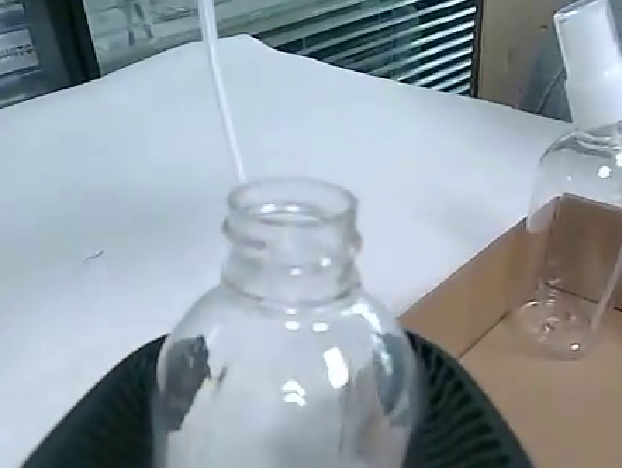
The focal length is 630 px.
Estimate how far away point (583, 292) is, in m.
0.274
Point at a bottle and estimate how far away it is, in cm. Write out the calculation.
Position in the image: (597, 164)
Endpoints: (567, 357), (614, 22)
Size in the image = sqrt((614 - 567)^2 + (357 - 22)^2) = 338 px
Actual size: about 14.0 cm
Depth = focal length * actual size / size in the image = 630 * 14.0 / 338 = 26.1 cm
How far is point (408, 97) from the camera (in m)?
0.575
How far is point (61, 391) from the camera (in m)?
0.297
